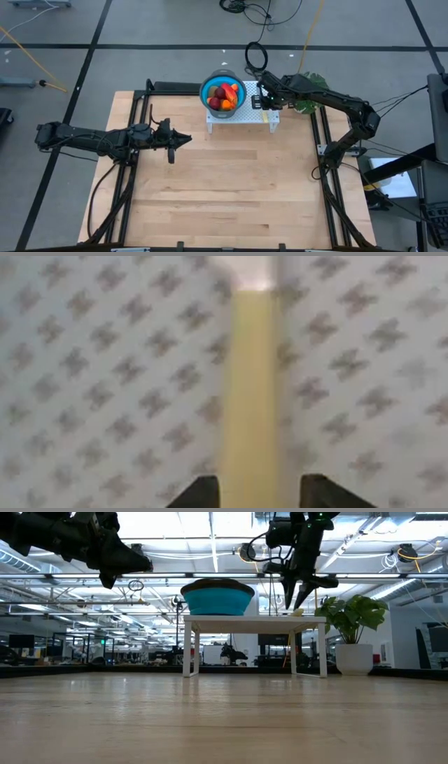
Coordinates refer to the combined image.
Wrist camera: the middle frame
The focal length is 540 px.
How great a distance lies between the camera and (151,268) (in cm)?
14.2

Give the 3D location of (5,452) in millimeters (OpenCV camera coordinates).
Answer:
(-63, 20, 151)

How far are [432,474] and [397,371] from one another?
2.6 centimetres

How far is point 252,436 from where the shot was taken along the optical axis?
0.135 metres

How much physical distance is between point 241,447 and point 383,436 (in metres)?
0.035

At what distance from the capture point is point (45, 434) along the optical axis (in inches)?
5.84

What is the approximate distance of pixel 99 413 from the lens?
5.72 inches

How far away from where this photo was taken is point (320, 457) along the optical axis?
0.135 meters

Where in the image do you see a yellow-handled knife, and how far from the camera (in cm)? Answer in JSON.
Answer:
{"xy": [247, 388], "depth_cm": 13.5}

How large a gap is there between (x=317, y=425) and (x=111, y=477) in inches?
2.26

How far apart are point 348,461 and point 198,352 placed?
0.047 meters

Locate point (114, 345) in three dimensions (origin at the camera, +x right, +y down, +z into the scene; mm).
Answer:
(-30, -10, 144)

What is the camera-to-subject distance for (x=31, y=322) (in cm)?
14.8

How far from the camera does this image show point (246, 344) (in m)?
0.136

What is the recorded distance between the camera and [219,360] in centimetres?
13.9
